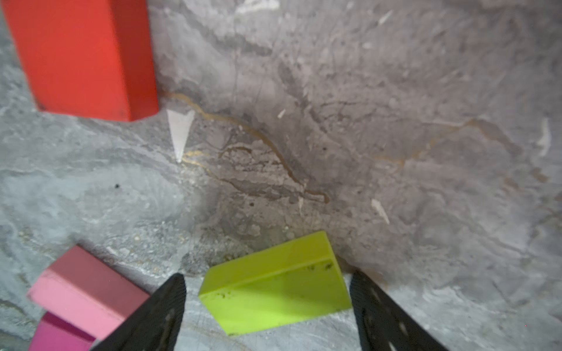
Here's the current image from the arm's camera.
[request] So is the magenta block @ (57,335) left of the fingers, or right of them?
[reply] left
[request] Gripper-to-red block @ (82,57) alignment offset, please.
[reply] left by 0.051m, up by 0.090m
[request] Vertical offset of the magenta block @ (57,335) w.r.t. gripper axis, tool frame.
[reply] down by 0.034m
